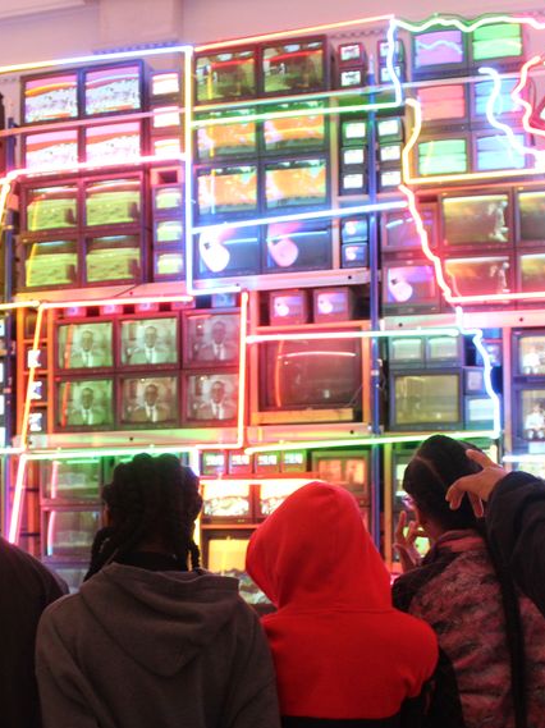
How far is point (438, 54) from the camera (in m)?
5.641
